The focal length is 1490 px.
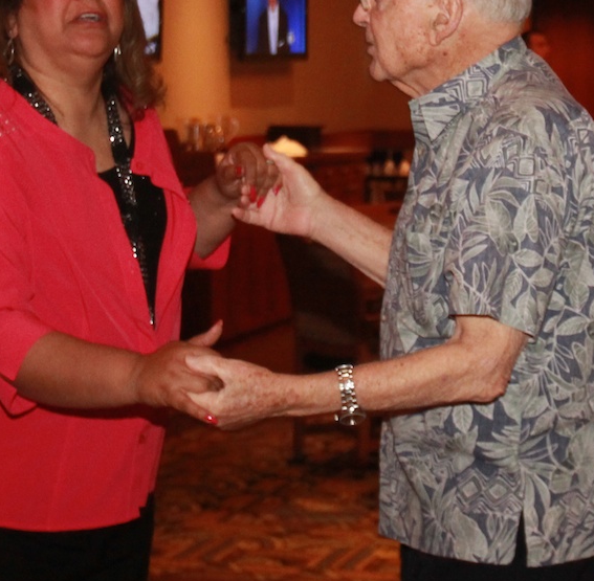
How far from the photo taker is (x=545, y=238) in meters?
2.05

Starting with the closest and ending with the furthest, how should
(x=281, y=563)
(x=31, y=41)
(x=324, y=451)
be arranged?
(x=31, y=41) → (x=281, y=563) → (x=324, y=451)

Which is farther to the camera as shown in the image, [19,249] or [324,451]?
[324,451]

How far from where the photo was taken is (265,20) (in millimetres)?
11309

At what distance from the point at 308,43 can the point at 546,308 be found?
10673 mm

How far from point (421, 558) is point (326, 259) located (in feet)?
13.3

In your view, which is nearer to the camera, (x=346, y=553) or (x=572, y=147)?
(x=572, y=147)

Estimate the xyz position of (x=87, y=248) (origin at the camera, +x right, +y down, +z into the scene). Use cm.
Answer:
(-33, -7, 237)

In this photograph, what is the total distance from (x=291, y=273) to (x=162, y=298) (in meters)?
4.06

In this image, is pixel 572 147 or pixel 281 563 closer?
pixel 572 147

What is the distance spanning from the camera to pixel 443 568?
2.26 metres

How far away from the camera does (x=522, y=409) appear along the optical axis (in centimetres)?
214

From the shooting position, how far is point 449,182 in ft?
6.96

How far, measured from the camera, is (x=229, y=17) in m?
11.0

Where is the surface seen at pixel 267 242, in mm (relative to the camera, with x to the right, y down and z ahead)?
(-197, -323, 9989)

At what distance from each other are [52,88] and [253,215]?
1.69ft

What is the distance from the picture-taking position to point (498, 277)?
2.04 metres

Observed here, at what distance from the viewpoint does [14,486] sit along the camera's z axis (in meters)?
2.36

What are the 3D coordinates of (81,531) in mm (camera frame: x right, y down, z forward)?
(-354, 395, 2437)

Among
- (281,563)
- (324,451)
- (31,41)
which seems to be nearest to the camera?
(31,41)

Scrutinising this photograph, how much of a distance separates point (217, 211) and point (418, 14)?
733 mm

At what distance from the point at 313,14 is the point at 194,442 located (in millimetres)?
6470

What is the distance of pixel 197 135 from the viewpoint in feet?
31.0
